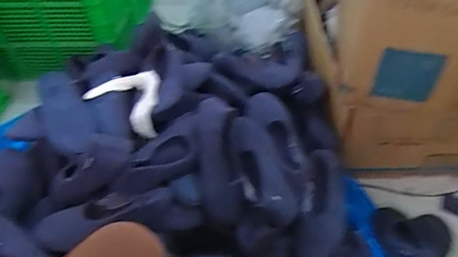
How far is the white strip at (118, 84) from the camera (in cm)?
88.5
